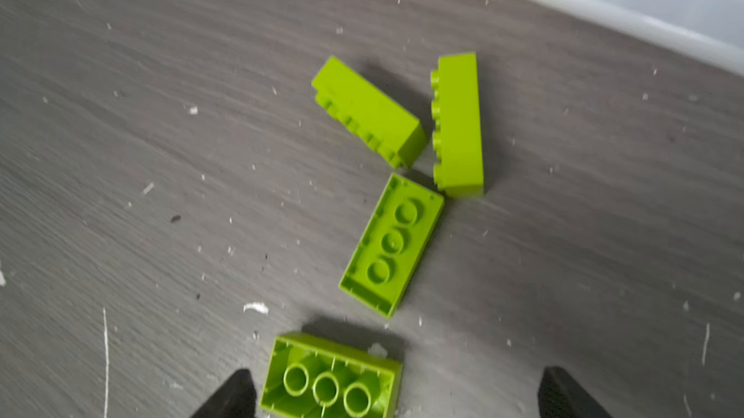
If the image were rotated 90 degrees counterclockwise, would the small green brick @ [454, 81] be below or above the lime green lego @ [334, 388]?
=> above
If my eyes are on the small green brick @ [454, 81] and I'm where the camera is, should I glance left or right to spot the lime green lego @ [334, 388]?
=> left
